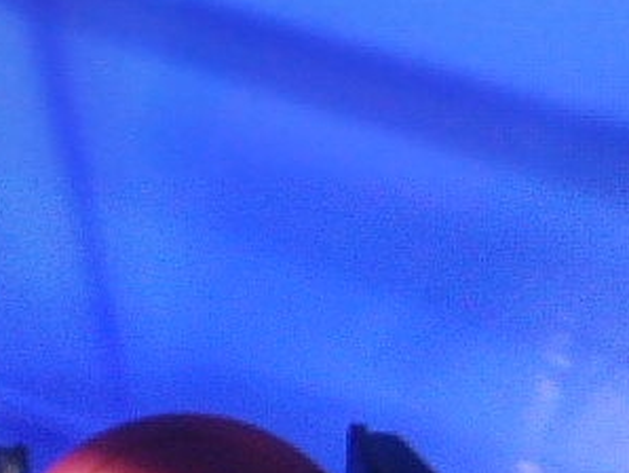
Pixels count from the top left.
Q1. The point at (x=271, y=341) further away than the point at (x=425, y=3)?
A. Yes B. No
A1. A.

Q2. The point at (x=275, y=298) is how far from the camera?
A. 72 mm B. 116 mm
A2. B.

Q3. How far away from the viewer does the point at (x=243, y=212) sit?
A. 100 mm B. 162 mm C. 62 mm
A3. A.

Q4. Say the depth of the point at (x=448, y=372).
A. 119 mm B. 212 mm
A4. A.

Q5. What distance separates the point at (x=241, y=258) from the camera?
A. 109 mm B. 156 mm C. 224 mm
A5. A.

